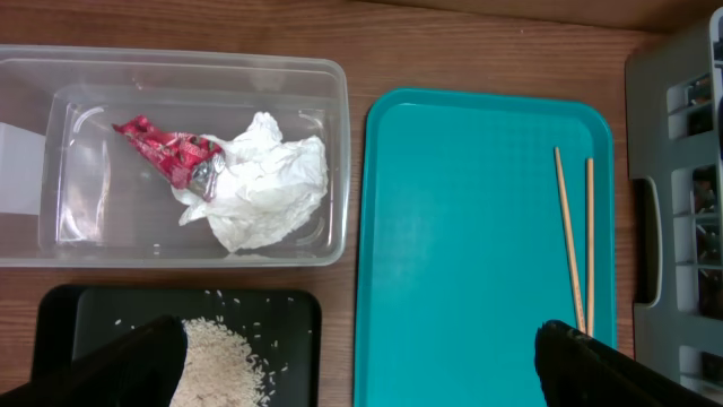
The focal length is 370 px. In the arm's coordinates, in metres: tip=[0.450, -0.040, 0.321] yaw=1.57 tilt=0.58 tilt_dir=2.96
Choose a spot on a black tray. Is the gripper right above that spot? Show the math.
Black tray: at (81, 310)
Going straight down, the gripper lands at: (327, 266)
Gap right in the image: about -0.259 m
Gap up in the image: about -0.048 m
Image right, in the arm's axes = (cos(yaw), sin(yaw)) = (cos(1.57), sin(1.57)) = (0.001, 1.000)
Image up, in the arm's axes = (-sin(yaw), cos(yaw)) = (-1.000, 0.001)
Move = gap right * image right + gap up * image up = -0.259 * (0.001, 1.000) + (-0.048) * (-1.000, 0.001) = (0.048, -0.259) m
New position = tip + move = (0.450, -0.040) + (0.048, -0.259) = (0.498, -0.299) m
Distance to move = sqrt(0.048^2 + (-0.259)^2) = 0.263 m
Lined up (within 0.02 m)? 0.263 >= 0.02, so no
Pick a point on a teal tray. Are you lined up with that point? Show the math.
Teal tray: at (465, 275)
Going straight down, the gripper lands at: (327, 266)
Gap right in the image: about 0.160 m
Gap up in the image: about -0.009 m
Image right, in the arm's axes = (cos(yaw), sin(yaw)) = (cos(1.57), sin(1.57)) = (0.001, 1.000)
Image up, in the arm's axes = (-sin(yaw), cos(yaw)) = (-1.000, 0.001)
Move = gap right * image right + gap up * image up = 0.160 * (0.001, 1.000) + (-0.009) * (-1.000, 0.001) = (0.009, 0.160) m
New position = tip + move = (0.450, -0.040) + (0.009, 0.160) = (0.459, 0.120) m
Distance to move = sqrt(0.009^2 + 0.160^2) = 0.160 m
Lined up (within 0.02 m)? 0.160 >= 0.02, so no
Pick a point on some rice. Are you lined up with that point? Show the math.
Rice: at (221, 379)
Going straight down, the gripper lands at: (327, 266)
Gap right in the image: about -0.109 m
Gap up in the image: about -0.119 m
Image right, in the arm's axes = (cos(yaw), sin(yaw)) = (cos(1.57), sin(1.57)) = (0.001, 1.000)
Image up, in the arm's axes = (-sin(yaw), cos(yaw)) = (-1.000, 0.001)
Move = gap right * image right + gap up * image up = -0.109 * (0.001, 1.000) + (-0.119) * (-1.000, 0.001) = (0.119, -0.109) m
New position = tip + move = (0.450, -0.040) + (0.119, -0.109) = (0.569, -0.149) m
Distance to move = sqrt(0.119^2 + (-0.109)^2) = 0.161 m
Lined up (within 0.02 m)? 0.161 >= 0.02, so no
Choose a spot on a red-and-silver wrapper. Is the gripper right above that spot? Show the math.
Red-and-silver wrapper: at (184, 156)
Going straight down, the gripper lands at: (327, 266)
Gap right in the image: about -0.143 m
Gap up in the image: about 0.108 m
Image right, in the arm's axes = (cos(yaw), sin(yaw)) = (cos(1.57), sin(1.57)) = (0.001, 1.000)
Image up, in the arm's axes = (-sin(yaw), cos(yaw)) = (-1.000, 0.001)
Move = gap right * image right + gap up * image up = -0.143 * (0.001, 1.000) + 0.108 * (-1.000, 0.001) = (-0.108, -0.143) m
New position = tip + move = (0.450, -0.040) + (-0.108, -0.143) = (0.342, -0.183) m
Distance to move = sqrt((-0.108)^2 + (-0.143)^2) = 0.179 m
Lined up (within 0.02 m)? 0.179 >= 0.02, so no
